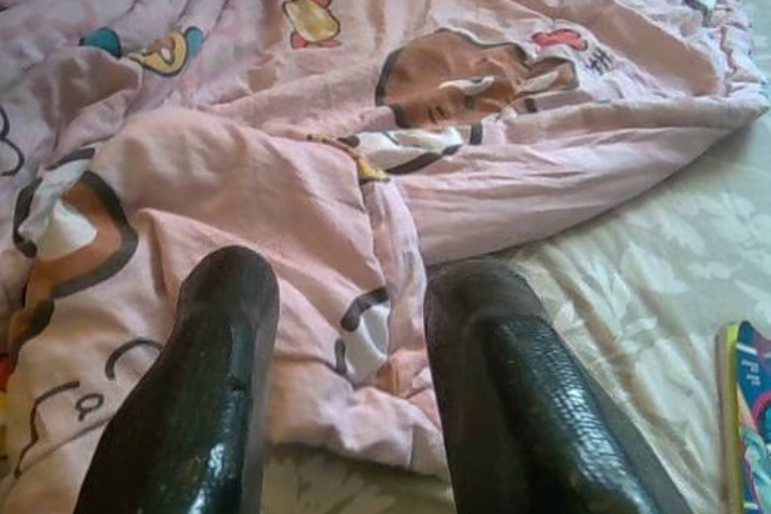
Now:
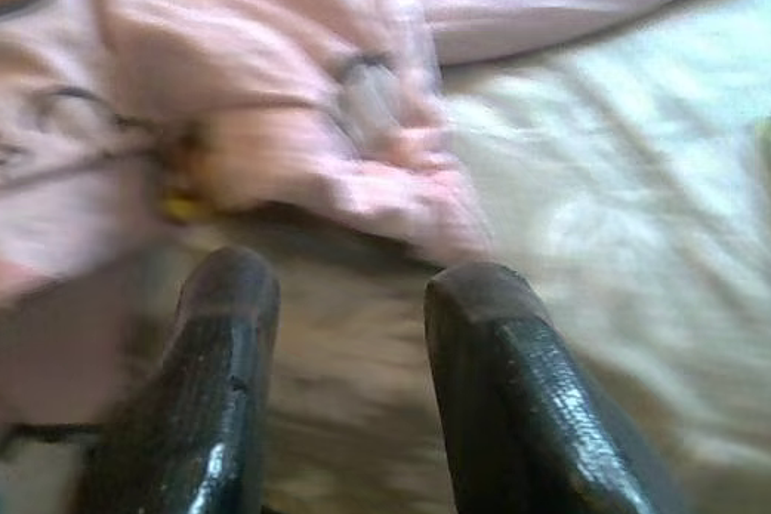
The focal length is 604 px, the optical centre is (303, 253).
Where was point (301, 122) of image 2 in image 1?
[307, 374]
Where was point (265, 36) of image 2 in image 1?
[284, 293]
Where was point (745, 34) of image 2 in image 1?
[722, 220]
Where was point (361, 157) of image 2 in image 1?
[355, 388]
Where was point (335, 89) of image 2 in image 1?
[335, 336]
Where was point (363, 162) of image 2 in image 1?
[356, 391]
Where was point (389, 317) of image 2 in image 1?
[377, 510]
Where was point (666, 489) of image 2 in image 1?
on the gripper
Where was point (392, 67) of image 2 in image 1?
[389, 298]
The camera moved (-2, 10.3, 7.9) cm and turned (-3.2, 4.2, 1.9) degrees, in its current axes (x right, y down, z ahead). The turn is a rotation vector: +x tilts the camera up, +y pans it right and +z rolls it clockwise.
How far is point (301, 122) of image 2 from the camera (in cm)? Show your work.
In image 1: (307, 374)
Lens distortion: small
With the camera's turn undone = (307, 374) rotated by (3.2, -4.2, -1.9) degrees = (266, 340)
Shift in y = 340 − 122 = 218 px
Pixels from centre = 340 − 253 = 87 px
Depth = (focal length × move down − pixels from centre × move ahead) ÷ shift = (604 × 10.3 − 87 × 7.9) ÷ 218 = (6221.2 − 687.3) ÷ 218 = 5533.9 ÷ 218 = 25.4 cm
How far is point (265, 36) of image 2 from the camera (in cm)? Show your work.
In image 1: (284, 293)
Lens distortion: small
With the camera's turn undone = (284, 293) rotated by (3.2, -4.2, -1.9) degrees = (240, 261)
Shift in y = 261 − 36 = 225 px
Pixels from centre = 261 − 253 = 8 px
Depth = (focal length × move down − pixels from centre × move ahead) ÷ shift = (604 × 10.3 − 8 × 7.9) ÷ 225 = (6221.2 − 63.2) ÷ 225 = 6158 ÷ 225 = 27.4 cm
